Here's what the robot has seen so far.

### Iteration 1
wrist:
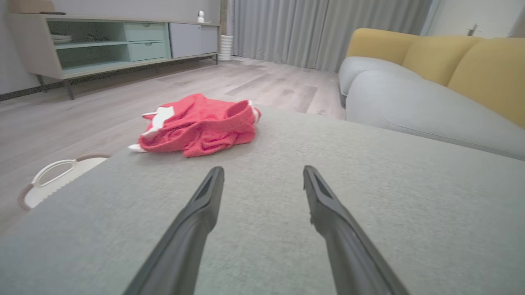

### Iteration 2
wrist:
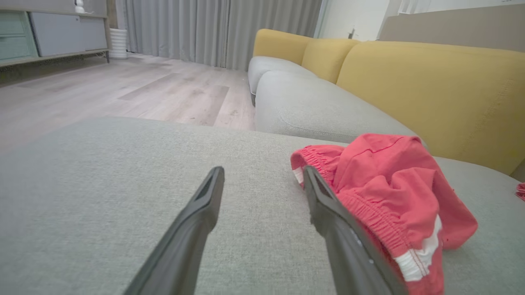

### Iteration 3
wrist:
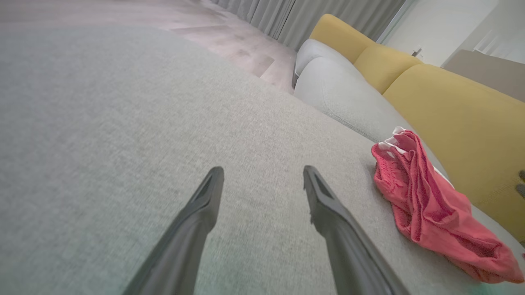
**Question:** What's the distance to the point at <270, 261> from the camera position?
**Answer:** 5.3 inches

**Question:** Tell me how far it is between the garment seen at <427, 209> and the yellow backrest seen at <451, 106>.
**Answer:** 40.1 inches

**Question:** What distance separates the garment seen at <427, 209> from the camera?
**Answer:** 7.6 inches

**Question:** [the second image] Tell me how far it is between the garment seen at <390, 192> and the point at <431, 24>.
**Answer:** 60.3 inches

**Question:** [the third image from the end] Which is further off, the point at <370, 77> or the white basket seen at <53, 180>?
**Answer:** the point at <370, 77>

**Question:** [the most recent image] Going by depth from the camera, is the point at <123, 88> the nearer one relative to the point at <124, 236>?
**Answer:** no

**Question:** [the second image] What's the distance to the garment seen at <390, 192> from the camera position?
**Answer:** 6.6 inches

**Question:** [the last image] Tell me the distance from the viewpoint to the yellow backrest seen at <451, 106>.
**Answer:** 34.6 inches

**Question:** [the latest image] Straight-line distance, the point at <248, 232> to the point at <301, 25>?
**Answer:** 144.3 inches

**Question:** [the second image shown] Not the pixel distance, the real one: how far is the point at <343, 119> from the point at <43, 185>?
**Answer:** 27.8 inches

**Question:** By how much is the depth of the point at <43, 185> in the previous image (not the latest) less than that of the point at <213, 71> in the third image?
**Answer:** 3.9 inches

